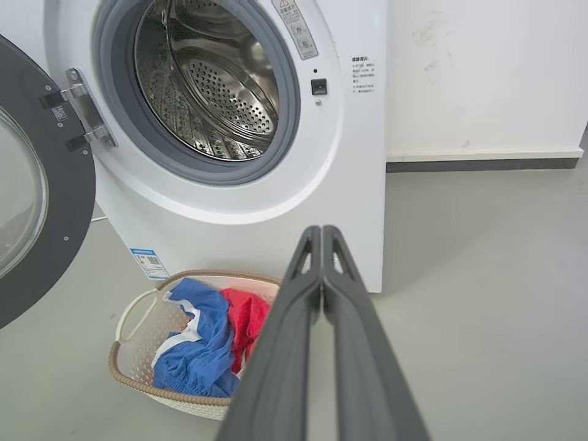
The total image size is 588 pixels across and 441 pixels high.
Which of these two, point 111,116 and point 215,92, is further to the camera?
point 215,92

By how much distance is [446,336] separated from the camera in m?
0.60

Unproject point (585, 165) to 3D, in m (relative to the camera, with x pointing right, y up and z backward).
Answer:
(1.020, 0.192, -0.957)

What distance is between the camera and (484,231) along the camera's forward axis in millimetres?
815

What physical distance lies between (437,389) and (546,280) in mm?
394

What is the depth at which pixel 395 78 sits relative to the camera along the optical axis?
911 mm

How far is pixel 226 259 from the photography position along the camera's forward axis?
0.71 m

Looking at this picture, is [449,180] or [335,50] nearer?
[335,50]

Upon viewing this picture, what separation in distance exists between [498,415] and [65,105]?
2.917 feet

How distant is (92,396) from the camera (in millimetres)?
636

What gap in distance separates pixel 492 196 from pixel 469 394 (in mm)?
653

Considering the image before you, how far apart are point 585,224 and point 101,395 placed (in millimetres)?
1256

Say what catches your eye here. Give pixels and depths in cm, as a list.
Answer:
- door (74, 202): 53.7 cm

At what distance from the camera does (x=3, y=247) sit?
464mm

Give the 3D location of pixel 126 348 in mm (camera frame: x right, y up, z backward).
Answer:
(-298, -228, -556)

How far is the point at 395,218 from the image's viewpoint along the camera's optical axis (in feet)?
3.04

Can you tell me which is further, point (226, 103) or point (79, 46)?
point (226, 103)

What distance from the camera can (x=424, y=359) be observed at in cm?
57.8
